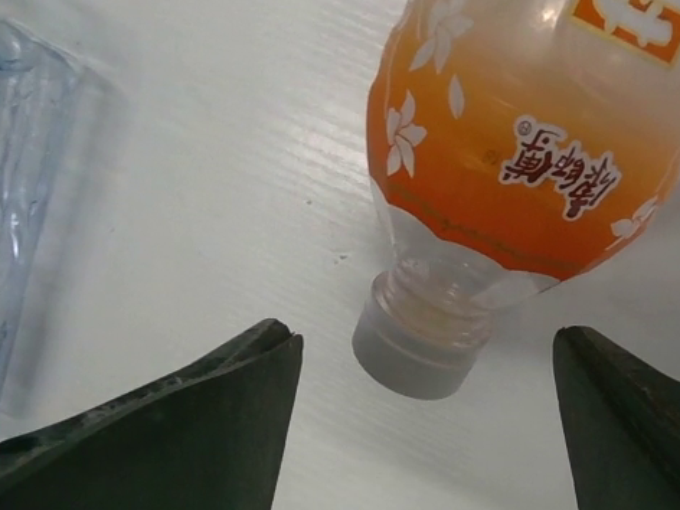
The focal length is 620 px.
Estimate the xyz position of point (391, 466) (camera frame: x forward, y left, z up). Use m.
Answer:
(0.208, -0.018, -0.071)

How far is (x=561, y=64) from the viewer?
0.301 feet

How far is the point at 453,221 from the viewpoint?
11.0cm

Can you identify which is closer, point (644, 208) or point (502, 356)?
point (644, 208)

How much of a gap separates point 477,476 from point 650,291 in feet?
0.273

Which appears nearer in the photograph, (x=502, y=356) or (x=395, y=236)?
(x=395, y=236)

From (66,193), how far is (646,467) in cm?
19.6

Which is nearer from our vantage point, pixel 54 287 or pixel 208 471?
pixel 208 471

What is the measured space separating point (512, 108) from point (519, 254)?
27 millimetres

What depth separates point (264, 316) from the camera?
8.14 inches

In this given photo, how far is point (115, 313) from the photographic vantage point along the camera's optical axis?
22.9 cm

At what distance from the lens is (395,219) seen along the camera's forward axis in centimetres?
12.2

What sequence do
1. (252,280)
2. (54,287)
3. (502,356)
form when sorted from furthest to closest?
(54,287) → (252,280) → (502,356)

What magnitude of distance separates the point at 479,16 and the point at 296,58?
0.086 meters

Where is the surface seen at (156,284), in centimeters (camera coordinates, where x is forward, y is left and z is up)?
(21.9, 6.0, -1.0)

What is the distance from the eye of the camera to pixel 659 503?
0.077 metres

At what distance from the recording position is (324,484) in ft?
0.725

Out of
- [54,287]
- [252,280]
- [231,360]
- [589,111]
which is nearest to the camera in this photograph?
[589,111]

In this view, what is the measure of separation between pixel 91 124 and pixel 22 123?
20 mm

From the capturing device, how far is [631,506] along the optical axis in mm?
88

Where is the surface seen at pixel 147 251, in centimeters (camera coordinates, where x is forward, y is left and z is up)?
(21.5, 6.2, 0.1)

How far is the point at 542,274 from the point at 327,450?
0.416 ft

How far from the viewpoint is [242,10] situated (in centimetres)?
17.6
